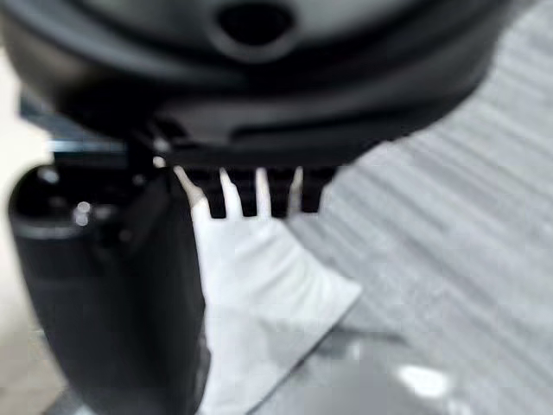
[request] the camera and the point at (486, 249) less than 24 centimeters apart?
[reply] No.
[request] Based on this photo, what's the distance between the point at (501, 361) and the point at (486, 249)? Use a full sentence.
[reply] The distance of the point at (501, 361) from the point at (486, 249) is about 20.3 centimeters.
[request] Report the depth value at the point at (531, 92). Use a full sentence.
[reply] The distance from the camera to the point at (531, 92) is 58.3 centimeters.
